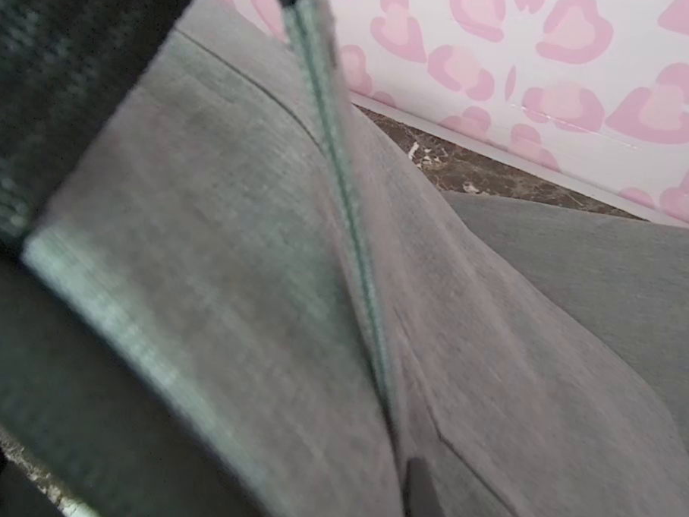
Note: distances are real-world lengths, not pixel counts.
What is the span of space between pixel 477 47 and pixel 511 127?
0.087 metres

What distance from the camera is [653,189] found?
46.7 centimetres

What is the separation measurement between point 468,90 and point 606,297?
250 millimetres

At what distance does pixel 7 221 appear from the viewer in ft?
0.185

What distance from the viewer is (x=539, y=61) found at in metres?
0.451

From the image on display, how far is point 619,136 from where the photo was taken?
0.452 metres

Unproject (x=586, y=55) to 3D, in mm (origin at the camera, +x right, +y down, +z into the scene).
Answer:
(212, -166, 423)

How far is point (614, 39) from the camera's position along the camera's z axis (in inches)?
15.82

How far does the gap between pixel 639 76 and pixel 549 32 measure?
0.269 feet

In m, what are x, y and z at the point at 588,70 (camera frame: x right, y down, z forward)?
(0.217, -0.156, 0.431)

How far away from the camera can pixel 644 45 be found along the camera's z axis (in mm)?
392

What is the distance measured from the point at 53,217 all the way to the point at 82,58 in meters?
0.018

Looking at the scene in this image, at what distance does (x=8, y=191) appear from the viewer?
0.056 meters

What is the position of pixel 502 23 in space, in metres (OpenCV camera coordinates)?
(0.147, -0.204, 0.448)

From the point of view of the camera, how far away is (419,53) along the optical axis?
1.714 ft

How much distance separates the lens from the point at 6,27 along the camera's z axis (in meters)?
0.053
